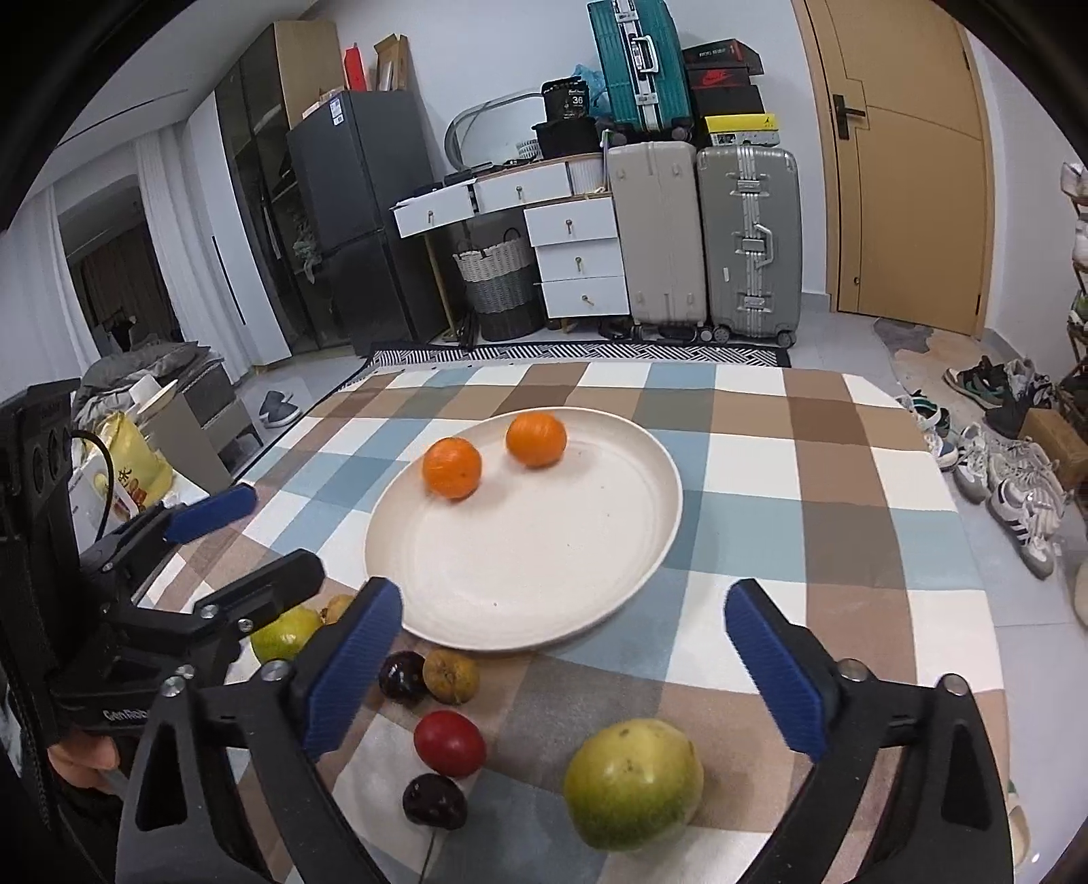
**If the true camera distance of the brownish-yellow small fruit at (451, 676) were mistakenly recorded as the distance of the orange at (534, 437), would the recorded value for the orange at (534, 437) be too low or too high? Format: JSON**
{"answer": "too low"}

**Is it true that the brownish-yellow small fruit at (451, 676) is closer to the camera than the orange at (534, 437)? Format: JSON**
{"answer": "yes"}

